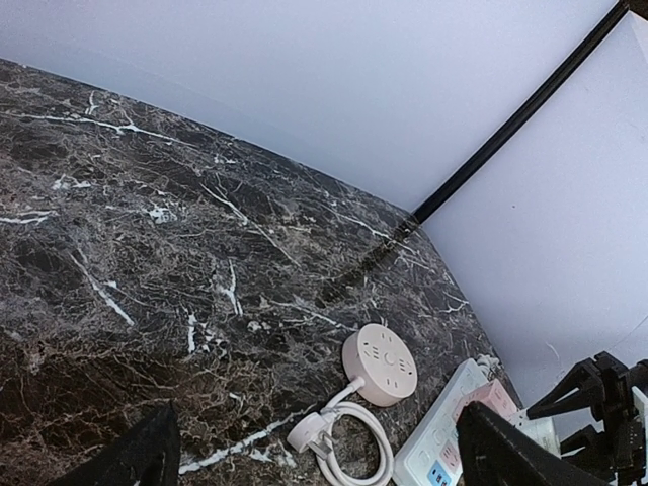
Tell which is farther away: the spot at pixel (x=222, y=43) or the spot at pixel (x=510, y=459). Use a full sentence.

Measured from the camera, the farther of the spot at pixel (x=222, y=43) and the spot at pixel (x=510, y=459) is the spot at pixel (x=222, y=43).

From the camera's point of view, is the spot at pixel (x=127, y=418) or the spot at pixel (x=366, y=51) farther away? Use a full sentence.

Of the spot at pixel (x=366, y=51) and the spot at pixel (x=127, y=418), the one farther from the camera is the spot at pixel (x=366, y=51).

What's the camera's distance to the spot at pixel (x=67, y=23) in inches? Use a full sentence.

The spot at pixel (x=67, y=23) has a depth from the camera of 13.7 inches.

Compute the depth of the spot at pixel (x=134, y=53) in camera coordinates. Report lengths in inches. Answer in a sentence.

The camera's distance to the spot at pixel (x=134, y=53) comes out to 17.0 inches.

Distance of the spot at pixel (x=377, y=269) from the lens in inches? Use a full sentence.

The distance from the camera to the spot at pixel (x=377, y=269) is 23.0 inches.

